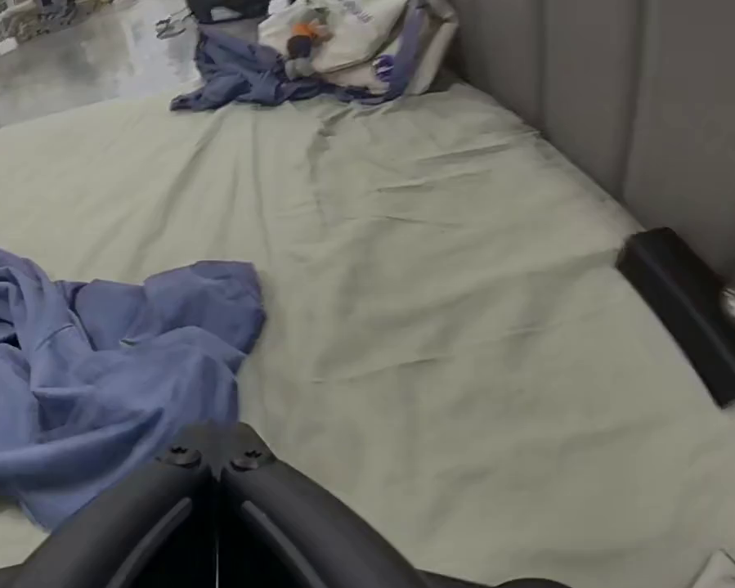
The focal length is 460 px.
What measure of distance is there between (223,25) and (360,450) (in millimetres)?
3877

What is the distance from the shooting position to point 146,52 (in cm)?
296.7

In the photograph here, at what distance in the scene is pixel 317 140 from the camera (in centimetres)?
58.4

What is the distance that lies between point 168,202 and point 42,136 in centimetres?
45.9

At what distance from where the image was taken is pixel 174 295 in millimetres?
333

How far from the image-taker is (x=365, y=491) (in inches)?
10.45

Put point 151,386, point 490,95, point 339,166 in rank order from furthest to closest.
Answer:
point 490,95, point 339,166, point 151,386

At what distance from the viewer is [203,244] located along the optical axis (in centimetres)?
43.2

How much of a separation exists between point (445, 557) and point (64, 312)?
332 millimetres

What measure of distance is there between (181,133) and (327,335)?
1.540 feet

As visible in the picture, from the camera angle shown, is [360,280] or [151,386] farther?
[360,280]

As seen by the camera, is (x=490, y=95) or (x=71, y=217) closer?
(x=71, y=217)

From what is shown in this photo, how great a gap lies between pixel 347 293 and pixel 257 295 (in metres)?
0.073

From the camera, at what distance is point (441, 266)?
1.324 feet

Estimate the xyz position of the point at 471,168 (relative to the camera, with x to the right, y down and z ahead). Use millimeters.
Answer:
(122, -136, 516)

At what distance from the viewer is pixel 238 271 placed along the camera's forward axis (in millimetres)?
377

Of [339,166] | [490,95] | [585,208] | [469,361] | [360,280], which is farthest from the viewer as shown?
[490,95]

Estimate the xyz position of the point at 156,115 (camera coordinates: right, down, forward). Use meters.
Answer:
(-0.354, -0.309, 0.701)

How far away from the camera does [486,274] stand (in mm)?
393

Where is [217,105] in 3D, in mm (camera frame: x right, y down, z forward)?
(-241, -319, 709)

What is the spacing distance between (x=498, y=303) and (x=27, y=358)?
0.377 m

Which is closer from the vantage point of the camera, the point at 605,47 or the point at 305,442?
the point at 305,442

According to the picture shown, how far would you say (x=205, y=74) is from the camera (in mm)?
799
